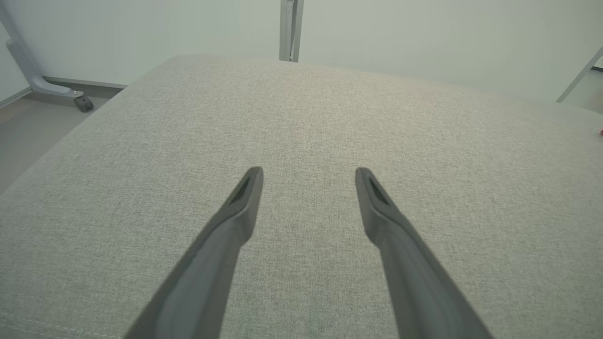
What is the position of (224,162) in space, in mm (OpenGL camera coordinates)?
(-78, 1, -236)

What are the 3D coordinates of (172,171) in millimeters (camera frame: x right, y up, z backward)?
(-127, -7, -226)

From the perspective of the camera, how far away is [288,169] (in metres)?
0.235

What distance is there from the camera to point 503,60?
2.180ft

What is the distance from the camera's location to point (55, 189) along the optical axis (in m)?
0.209

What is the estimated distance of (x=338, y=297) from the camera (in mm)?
174

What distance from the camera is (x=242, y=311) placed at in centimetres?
16.3

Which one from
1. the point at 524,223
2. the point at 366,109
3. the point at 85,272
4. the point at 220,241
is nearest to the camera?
the point at 220,241

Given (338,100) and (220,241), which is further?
(338,100)

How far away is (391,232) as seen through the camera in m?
0.078

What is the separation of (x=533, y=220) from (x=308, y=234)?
0.748 ft

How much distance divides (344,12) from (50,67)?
103.8 cm

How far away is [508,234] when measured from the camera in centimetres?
20.9

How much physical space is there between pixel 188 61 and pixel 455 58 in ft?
2.391

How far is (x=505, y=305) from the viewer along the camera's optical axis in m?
0.178

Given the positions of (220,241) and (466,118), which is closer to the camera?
(220,241)

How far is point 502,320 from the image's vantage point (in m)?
0.174

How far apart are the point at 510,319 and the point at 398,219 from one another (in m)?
0.196

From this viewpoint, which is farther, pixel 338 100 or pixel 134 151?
pixel 338 100

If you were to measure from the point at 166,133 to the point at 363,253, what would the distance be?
0.244 m

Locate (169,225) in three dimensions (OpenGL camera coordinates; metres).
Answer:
(-0.110, -0.052, -0.191)

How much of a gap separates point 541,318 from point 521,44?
78.9 cm

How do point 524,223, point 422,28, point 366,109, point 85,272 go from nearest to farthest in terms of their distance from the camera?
point 85,272 < point 524,223 < point 366,109 < point 422,28
